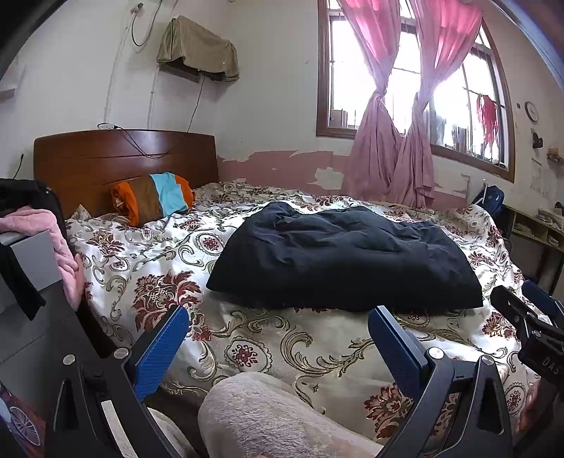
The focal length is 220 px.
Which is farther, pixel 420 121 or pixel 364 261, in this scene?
pixel 420 121

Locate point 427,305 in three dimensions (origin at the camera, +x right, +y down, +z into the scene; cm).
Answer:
(26.0, 10.4, 30.4)

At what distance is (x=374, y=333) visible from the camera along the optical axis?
10.0 centimetres

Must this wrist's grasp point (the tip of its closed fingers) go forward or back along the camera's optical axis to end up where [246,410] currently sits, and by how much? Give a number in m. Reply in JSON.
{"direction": "forward", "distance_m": 0.024}

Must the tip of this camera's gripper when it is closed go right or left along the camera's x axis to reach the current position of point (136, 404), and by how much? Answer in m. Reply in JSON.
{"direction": "left", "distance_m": 0.042}

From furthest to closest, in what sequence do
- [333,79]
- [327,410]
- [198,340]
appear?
[333,79], [198,340], [327,410]

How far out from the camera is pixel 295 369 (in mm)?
263

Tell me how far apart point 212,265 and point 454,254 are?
522 mm

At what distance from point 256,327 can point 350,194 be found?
1.38 metres

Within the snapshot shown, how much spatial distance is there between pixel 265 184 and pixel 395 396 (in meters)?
1.69

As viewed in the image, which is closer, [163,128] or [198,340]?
[198,340]

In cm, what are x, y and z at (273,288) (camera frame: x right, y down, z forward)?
(-0.9, 6.8, 34.7)

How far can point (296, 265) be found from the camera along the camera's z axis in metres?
0.35

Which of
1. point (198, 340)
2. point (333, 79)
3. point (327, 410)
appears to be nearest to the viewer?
point (327, 410)

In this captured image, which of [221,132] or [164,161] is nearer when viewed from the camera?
[164,161]

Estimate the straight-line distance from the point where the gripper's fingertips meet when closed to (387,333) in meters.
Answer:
0.07

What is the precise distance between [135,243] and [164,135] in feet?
2.95

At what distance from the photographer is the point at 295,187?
5.412 feet

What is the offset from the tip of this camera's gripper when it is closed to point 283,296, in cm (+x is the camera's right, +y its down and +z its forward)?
(0.8, 4.7, 21.7)

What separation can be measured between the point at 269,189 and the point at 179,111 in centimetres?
93.8

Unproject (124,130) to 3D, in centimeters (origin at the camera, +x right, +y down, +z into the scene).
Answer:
(-86.6, -65.1, 86.1)

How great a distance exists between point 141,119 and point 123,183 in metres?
0.53

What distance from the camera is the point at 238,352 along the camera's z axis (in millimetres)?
291

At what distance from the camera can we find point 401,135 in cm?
124.6

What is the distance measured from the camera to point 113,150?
0.83 m

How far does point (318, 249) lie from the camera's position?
36.9 centimetres

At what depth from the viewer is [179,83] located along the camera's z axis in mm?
1172
